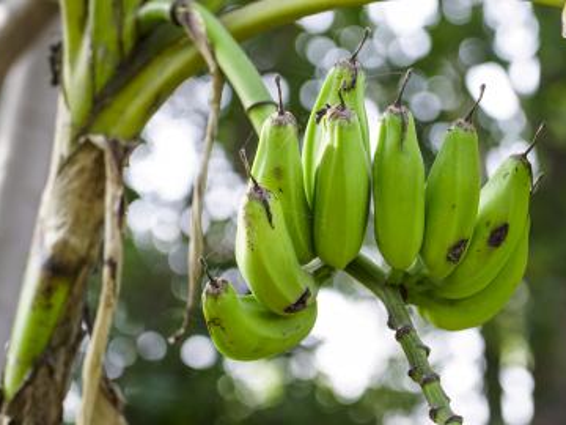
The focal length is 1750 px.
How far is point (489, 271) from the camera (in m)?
1.382
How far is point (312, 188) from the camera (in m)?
1.359
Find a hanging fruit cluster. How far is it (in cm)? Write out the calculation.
Pixel: (332, 218)
Opposite edges: (209, 277), (530, 186)
Span in the image = √((530 - 209)² + (277 - 186)²) = 334 px
Physical span ≈ 25.3 cm
Depth = focal length × physical span / span in the image = 1750 × 25.3 / 334 = 132.6 cm
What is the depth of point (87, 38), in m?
1.593
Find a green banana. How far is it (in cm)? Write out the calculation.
Pixel: (398, 186)
Opposite edges: (400, 269), (406, 73)
Span in the image = √((406 - 400)² + (269 - 73)²) = 196 px
Physical span ≈ 14.9 cm
Depth = focal length × physical span / span in the image = 1750 × 14.9 / 196 = 133.0 cm
